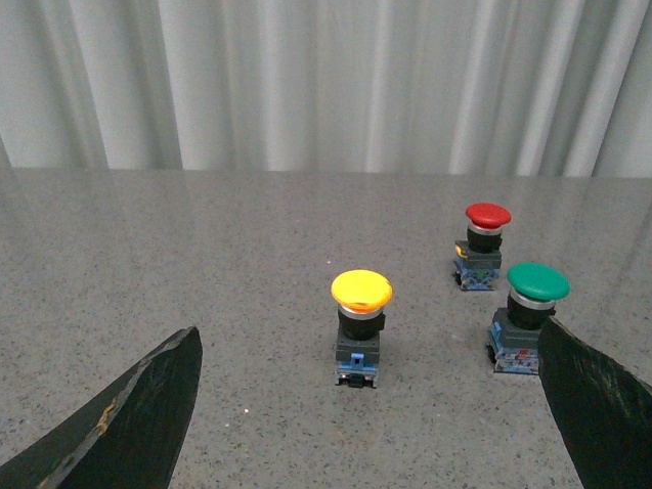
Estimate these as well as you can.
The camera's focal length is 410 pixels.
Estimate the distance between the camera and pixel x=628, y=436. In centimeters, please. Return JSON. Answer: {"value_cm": 7.2}
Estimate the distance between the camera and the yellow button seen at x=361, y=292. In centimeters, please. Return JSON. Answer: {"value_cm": 25.7}
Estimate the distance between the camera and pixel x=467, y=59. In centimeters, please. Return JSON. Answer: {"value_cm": 60.4}
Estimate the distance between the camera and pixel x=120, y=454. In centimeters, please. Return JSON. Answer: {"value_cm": 6.6}
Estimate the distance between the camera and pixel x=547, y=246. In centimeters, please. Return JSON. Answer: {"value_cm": 46.4}
